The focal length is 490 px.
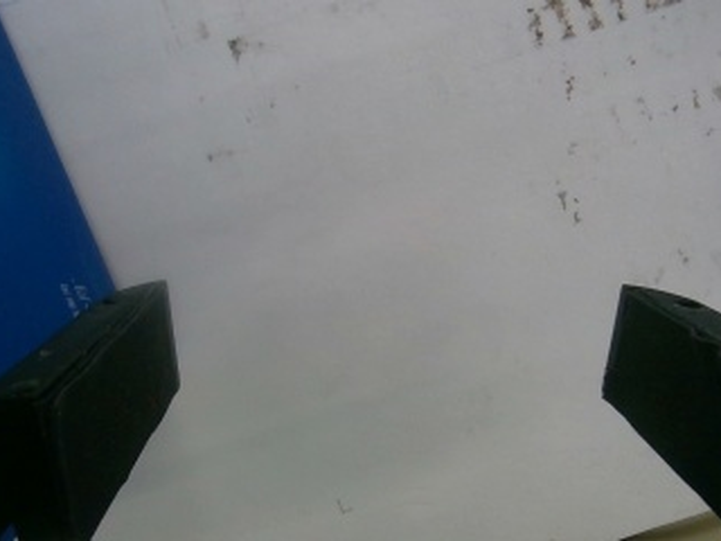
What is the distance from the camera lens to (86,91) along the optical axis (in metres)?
0.185

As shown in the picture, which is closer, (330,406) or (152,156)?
(152,156)

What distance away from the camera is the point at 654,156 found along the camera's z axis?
20.8cm

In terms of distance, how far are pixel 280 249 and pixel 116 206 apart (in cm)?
6.8

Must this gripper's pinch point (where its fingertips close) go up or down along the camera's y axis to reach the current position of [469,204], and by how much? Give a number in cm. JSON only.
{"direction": "up", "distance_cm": 3.5}

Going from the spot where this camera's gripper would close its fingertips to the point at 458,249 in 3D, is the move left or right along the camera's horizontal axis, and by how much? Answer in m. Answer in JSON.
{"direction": "right", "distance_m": 0.036}

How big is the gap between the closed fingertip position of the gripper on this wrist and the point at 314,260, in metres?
0.093

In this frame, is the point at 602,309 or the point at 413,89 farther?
the point at 602,309

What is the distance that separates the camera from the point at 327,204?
20.0 cm

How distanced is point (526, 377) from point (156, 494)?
17.3 centimetres

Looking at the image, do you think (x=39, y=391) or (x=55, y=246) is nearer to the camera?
(x=39, y=391)

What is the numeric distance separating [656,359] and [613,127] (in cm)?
15.3

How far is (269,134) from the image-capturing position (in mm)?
194

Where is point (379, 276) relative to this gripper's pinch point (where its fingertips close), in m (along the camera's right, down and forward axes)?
(0.003, -0.005, 0.093)

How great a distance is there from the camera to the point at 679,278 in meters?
0.217

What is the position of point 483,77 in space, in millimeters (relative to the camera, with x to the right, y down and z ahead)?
(49, -77, 197)

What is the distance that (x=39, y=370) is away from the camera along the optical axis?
6.3cm

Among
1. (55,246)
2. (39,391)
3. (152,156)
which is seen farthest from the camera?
(152,156)

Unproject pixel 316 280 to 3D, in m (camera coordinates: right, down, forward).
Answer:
(-0.019, 0.004, 0.205)

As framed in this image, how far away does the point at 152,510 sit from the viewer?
0.215 metres

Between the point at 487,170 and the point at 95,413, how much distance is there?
17.4cm

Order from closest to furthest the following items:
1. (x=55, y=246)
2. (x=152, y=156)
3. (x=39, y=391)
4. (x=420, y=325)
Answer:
(x=39, y=391)
(x=55, y=246)
(x=152, y=156)
(x=420, y=325)

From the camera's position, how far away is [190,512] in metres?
0.216

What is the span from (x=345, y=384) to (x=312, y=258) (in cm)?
5.7

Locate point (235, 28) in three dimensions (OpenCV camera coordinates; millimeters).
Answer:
(-48, -94, 187)

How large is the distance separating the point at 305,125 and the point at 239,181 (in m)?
0.035

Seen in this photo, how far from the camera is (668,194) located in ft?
0.693
